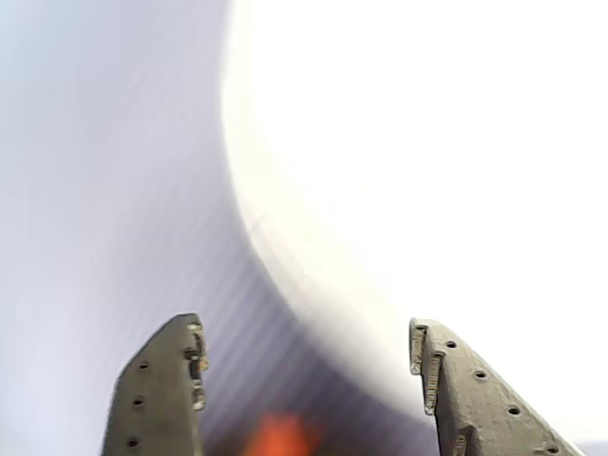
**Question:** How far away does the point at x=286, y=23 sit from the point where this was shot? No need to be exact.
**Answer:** Its depth is about 0.19 m.

